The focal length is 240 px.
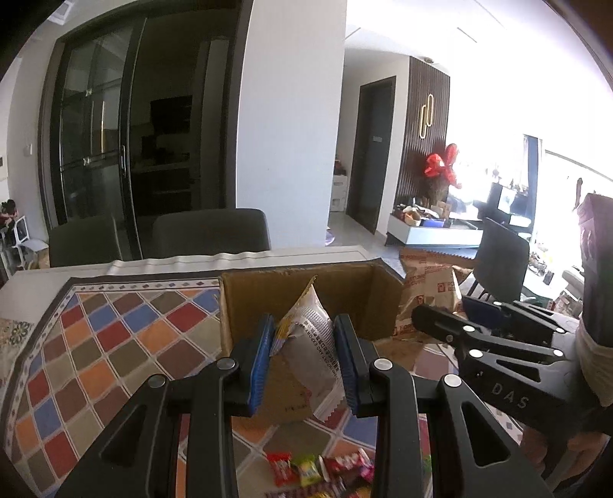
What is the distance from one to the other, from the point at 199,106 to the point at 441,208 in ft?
8.61

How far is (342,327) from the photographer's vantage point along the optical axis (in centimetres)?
10.6

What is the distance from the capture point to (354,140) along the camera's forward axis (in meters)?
3.17

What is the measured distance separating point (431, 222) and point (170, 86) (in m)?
3.75

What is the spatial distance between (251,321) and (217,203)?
128.7cm

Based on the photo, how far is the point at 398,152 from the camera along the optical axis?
2.28 m

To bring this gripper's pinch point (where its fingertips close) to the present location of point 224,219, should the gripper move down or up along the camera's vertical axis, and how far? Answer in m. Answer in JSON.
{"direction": "up", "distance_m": 0.158}

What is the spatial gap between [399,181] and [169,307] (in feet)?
8.40

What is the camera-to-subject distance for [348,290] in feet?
1.18

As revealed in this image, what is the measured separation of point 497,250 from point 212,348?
4.667ft

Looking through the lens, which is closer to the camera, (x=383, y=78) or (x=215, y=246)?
(x=215, y=246)

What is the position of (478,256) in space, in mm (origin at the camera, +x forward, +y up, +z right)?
(1182, 28, 1101)

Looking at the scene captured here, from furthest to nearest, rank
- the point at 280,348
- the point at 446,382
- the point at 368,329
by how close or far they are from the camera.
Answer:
the point at 368,329
the point at 280,348
the point at 446,382

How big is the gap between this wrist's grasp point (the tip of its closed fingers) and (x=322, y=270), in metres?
0.20

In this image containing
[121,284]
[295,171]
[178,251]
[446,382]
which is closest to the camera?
[446,382]

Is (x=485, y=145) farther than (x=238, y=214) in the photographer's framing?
Yes

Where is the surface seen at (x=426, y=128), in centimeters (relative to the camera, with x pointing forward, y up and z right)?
(208.3, 149.2, 139.2)

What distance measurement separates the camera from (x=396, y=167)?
2357 mm

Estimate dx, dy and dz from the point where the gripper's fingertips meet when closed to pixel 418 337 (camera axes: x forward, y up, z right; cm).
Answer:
(2.4, -2.3, 8.6)

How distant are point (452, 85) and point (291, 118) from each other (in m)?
2.43

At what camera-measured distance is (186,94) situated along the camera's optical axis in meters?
2.31

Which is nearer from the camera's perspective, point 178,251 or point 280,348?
point 280,348

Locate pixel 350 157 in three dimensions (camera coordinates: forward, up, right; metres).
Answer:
(3.363, 1.603, 0.728)

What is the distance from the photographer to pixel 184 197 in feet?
9.38

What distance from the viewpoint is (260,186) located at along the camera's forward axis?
1.33m

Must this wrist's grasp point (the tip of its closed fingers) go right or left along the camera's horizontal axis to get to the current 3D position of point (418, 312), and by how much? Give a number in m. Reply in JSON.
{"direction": "right", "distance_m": 0.079}

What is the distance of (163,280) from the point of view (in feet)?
1.69
